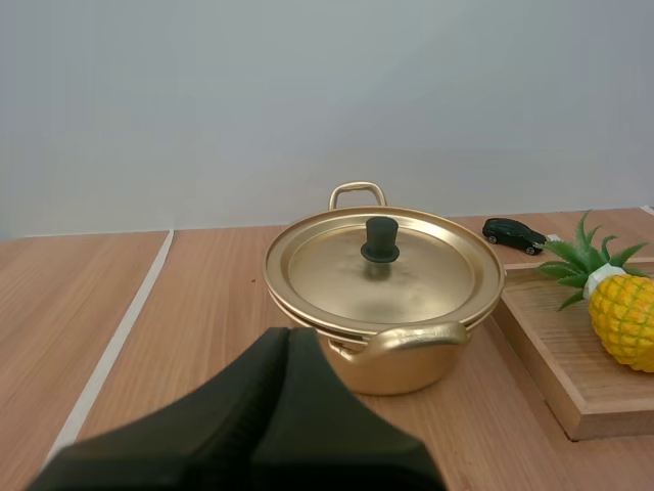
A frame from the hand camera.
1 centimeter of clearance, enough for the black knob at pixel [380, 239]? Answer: no
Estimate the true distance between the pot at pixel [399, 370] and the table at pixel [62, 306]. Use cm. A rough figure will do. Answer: Somewhere around 32 centimeters.
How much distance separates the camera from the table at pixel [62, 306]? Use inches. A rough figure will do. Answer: Approximately 14 inches.
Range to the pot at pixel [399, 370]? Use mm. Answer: I'd estimate 247 millimeters.
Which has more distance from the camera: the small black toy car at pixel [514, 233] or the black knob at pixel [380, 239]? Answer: The small black toy car lies farther out.
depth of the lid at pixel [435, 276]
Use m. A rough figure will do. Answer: Maybe 0.27 meters.
